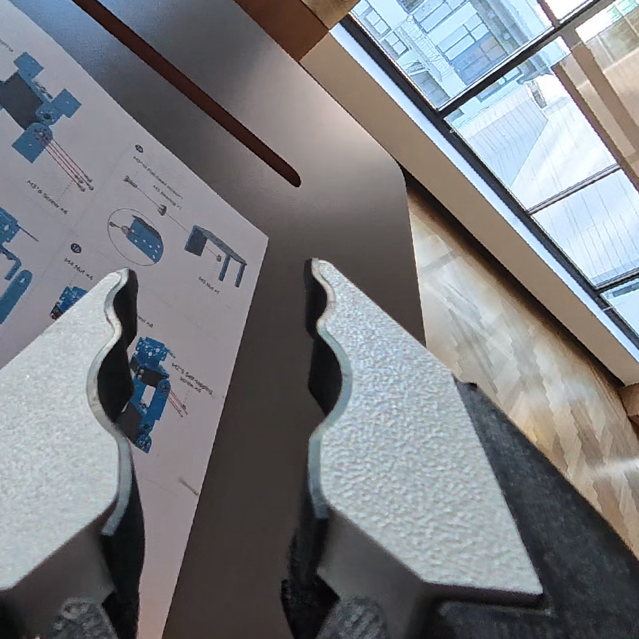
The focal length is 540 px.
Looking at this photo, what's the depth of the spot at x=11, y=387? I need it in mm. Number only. 84
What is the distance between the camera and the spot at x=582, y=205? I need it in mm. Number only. 4557
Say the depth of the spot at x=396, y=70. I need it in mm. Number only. 3590
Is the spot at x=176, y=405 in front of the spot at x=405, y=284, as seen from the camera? Yes
